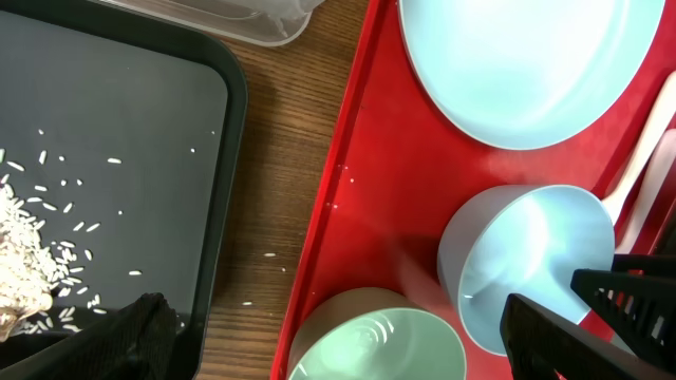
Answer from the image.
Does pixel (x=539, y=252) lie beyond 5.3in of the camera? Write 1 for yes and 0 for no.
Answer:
1
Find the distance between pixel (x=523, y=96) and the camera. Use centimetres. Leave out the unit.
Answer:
23.1
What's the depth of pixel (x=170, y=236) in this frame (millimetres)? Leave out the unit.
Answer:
198
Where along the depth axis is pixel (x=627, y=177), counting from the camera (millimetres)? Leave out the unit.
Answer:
265
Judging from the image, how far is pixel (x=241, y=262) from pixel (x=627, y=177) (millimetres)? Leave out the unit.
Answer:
297
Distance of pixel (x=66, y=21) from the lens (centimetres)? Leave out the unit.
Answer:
15.9
